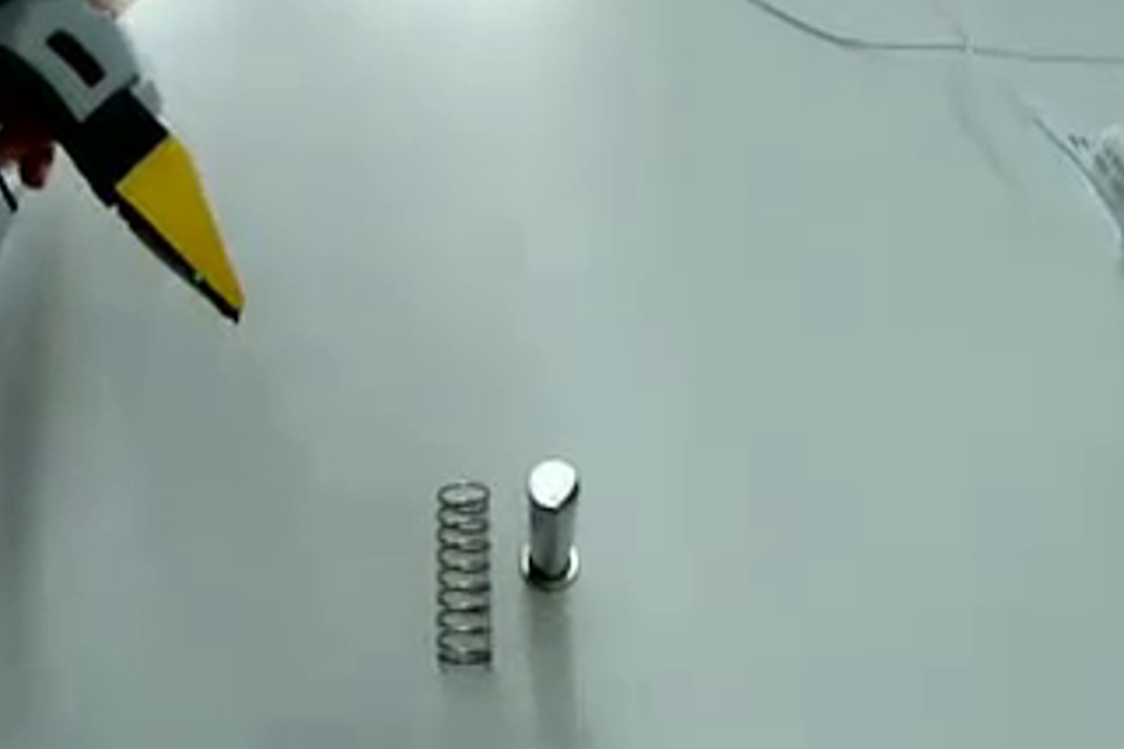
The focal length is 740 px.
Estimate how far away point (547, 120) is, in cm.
30.4
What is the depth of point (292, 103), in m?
0.303
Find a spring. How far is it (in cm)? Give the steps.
Position in the image: (460, 505)
Edges: (463, 481), (463, 666)
Span in pixels = 666 - 481 = 185 px
Real span ~ 5.7 cm
Distance = focal length * real span / span in pixels = 740 * 5.7 / 185 = 22.8 cm
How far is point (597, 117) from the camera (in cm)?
30.7
